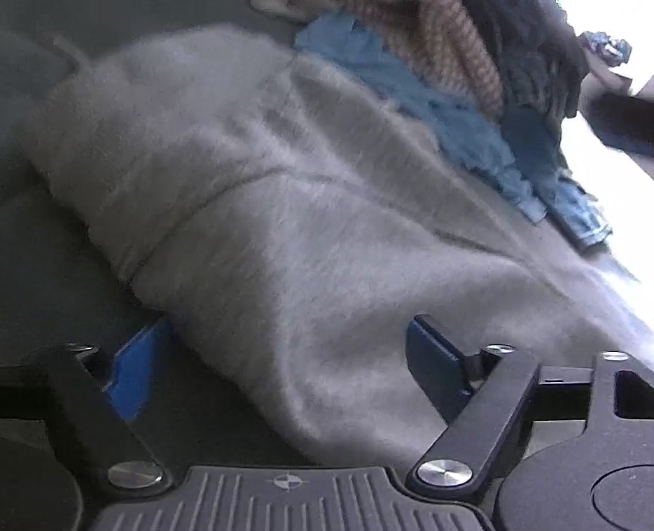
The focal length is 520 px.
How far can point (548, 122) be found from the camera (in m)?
0.58

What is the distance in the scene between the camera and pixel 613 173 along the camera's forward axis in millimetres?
1033

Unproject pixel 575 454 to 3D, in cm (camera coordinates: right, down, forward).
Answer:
(3.6, 2.8, 6.7)

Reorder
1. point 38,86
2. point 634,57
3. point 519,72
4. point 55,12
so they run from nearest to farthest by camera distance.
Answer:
point 38,86 → point 55,12 → point 519,72 → point 634,57

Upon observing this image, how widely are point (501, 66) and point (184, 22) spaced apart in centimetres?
37.4

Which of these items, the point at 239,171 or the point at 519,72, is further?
the point at 519,72

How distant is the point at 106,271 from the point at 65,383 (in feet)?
0.32

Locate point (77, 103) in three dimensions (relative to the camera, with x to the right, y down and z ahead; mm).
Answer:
(-85, -54, 158)

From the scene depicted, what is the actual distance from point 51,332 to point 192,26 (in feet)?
0.98

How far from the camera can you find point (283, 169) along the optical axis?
0.18m

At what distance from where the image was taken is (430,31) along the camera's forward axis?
0.52 meters

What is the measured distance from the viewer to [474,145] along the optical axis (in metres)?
0.53

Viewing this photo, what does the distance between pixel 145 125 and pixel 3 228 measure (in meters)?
0.06

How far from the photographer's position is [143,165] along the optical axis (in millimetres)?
157

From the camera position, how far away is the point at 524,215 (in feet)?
1.62

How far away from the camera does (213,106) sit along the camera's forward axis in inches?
7.25

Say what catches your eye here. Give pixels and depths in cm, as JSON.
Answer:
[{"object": "sweatshirt", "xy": [288, 195], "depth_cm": 18.1}]

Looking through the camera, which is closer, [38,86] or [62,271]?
[62,271]
